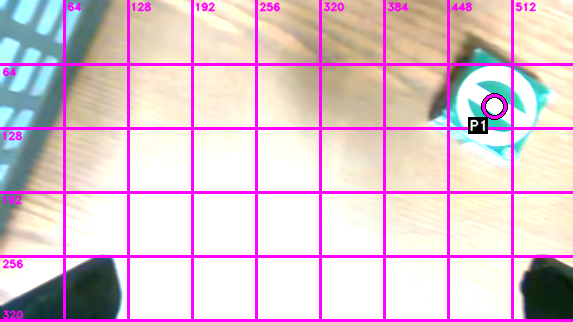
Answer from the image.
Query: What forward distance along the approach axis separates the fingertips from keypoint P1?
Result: Approximately 8 inches.
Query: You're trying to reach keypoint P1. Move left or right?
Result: Right.
